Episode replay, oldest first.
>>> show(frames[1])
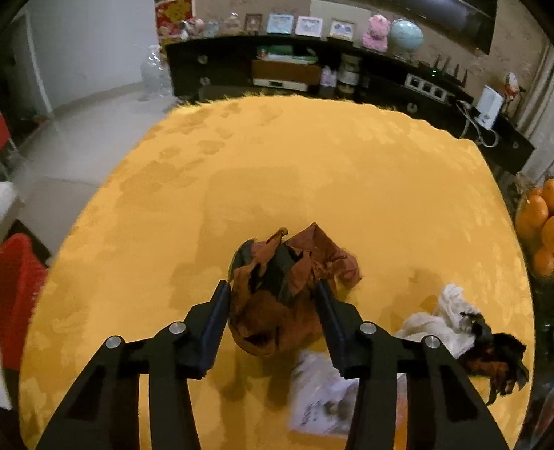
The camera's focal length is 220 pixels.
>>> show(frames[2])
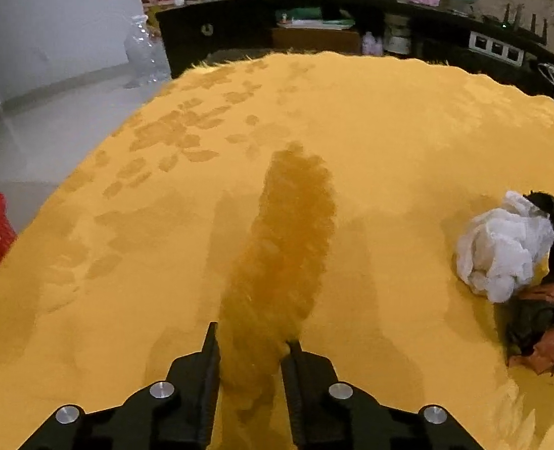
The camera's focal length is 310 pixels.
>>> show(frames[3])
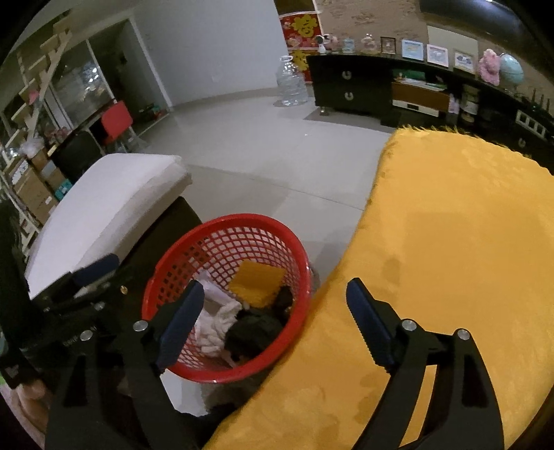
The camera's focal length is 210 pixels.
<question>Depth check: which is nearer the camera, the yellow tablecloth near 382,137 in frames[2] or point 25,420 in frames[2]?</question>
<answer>Point 25,420 in frames[2]</answer>
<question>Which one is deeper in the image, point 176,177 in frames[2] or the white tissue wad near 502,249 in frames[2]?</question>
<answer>Point 176,177 in frames[2]</answer>
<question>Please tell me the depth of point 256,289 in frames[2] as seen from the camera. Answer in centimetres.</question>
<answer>10.5 cm</answer>
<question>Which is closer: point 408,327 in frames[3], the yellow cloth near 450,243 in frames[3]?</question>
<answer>Point 408,327 in frames[3]</answer>
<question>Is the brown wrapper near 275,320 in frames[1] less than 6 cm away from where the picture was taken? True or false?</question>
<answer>False</answer>
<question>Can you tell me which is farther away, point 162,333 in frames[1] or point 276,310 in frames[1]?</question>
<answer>Point 276,310 in frames[1]</answer>
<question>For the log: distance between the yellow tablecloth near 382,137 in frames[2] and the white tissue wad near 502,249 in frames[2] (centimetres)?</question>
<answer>16.1 cm</answer>
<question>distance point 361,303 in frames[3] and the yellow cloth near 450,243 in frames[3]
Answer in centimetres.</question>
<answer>18.9 cm</answer>
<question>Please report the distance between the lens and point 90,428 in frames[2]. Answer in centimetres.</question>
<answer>5.5 cm</answer>
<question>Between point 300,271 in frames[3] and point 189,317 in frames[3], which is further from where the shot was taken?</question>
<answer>Point 300,271 in frames[3]</answer>
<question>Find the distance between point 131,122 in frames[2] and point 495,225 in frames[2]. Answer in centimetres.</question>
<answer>35.8 cm</answer>
